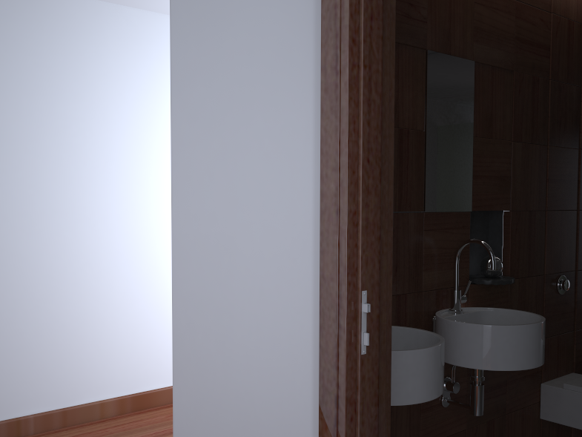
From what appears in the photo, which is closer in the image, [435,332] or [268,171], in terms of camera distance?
[268,171]

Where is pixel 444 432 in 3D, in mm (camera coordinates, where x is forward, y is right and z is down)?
(2736, 647, 903)

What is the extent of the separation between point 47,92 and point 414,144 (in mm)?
2200

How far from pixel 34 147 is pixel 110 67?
0.67 metres

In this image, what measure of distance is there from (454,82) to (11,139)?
235cm

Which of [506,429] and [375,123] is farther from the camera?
[506,429]

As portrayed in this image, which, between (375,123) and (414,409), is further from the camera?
(414,409)

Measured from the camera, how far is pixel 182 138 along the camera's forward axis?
77.2 inches

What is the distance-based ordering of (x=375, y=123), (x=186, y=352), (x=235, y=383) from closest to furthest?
1. (x=375, y=123)
2. (x=235, y=383)
3. (x=186, y=352)

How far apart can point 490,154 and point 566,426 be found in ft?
5.17

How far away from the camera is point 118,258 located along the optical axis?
3987 millimetres

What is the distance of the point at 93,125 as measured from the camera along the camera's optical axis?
12.7ft

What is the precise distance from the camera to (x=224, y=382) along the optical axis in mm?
1816

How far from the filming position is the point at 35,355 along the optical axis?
3.68 m

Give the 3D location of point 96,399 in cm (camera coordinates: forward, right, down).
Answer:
(391, -116, 108)

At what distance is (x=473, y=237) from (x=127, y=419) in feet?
7.57

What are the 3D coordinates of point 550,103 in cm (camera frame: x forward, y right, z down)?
(321, 126, -56)

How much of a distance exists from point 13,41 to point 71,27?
34 centimetres

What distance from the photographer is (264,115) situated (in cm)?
166

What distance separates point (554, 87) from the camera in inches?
127

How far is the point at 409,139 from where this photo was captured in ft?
8.34

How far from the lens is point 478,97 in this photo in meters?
2.83

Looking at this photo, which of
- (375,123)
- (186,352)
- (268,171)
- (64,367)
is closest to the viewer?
(375,123)
